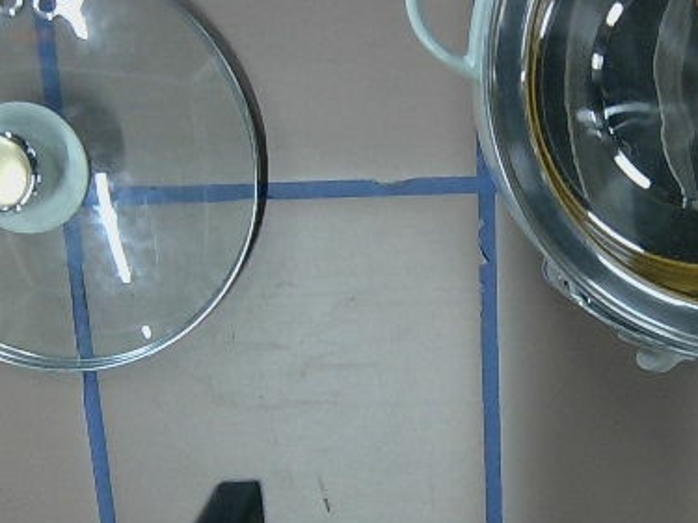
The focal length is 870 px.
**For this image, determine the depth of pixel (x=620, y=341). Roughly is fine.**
0.49 metres.

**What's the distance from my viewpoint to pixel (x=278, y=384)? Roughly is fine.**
0.52 metres.

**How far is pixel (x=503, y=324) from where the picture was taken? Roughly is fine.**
0.50 metres.

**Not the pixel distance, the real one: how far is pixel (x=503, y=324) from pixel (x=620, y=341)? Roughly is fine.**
0.07 metres.

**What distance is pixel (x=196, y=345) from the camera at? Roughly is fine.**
0.53 metres.

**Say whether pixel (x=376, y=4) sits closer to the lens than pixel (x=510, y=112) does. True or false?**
False.

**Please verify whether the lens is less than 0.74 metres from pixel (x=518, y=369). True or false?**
True.

